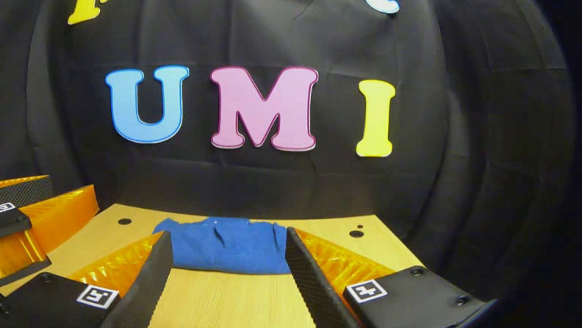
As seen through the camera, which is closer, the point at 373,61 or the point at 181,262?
the point at 181,262

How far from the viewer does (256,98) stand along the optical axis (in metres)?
0.724

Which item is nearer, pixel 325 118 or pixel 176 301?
pixel 176 301

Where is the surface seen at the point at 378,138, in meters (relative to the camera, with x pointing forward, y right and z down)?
(0.841, 0.333, -0.096)

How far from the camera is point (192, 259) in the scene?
532 millimetres

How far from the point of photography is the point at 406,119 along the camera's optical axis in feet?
2.767

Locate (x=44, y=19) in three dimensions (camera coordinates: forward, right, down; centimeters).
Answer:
(37.5, -102.4, -71.7)

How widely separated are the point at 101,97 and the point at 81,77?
0.150 m

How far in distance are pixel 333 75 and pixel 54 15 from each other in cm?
126.6

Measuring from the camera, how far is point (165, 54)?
63.4 centimetres

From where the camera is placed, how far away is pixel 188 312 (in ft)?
1.218

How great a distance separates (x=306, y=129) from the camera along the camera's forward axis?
77.9 centimetres

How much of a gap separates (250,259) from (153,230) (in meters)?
0.357

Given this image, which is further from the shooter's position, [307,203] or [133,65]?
[307,203]

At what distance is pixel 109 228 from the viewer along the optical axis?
0.602 meters

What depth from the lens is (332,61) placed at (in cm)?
73.9

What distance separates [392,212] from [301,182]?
483 millimetres

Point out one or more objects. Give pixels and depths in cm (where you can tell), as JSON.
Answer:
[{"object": "garment", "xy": [228, 246], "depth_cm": 66.4}, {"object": "table", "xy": [223, 323]}]
